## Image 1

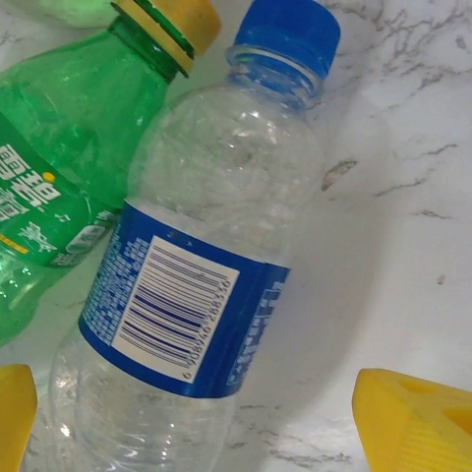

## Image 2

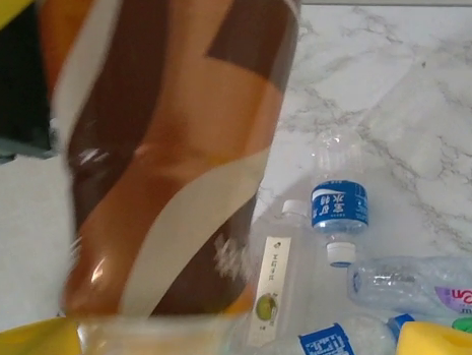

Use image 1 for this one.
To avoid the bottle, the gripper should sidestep right.
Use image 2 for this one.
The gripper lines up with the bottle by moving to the right.
